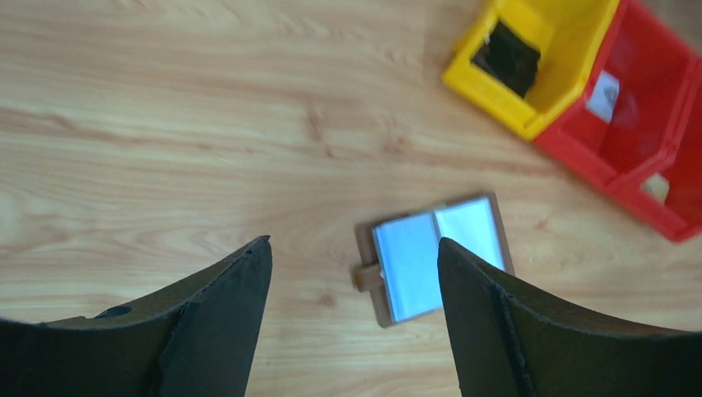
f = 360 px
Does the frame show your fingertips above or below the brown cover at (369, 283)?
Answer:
Above
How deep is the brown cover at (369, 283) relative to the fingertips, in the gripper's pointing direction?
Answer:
About 73 millimeters
